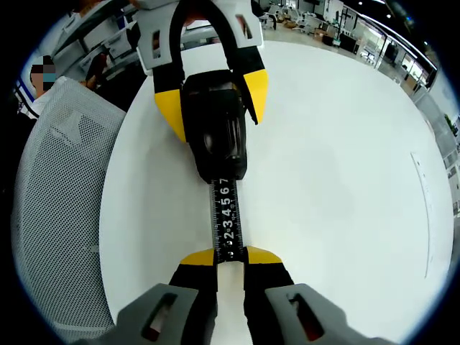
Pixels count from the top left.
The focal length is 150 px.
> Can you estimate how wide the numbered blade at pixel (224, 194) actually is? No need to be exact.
2 cm.
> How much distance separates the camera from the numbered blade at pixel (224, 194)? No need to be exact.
13 cm.
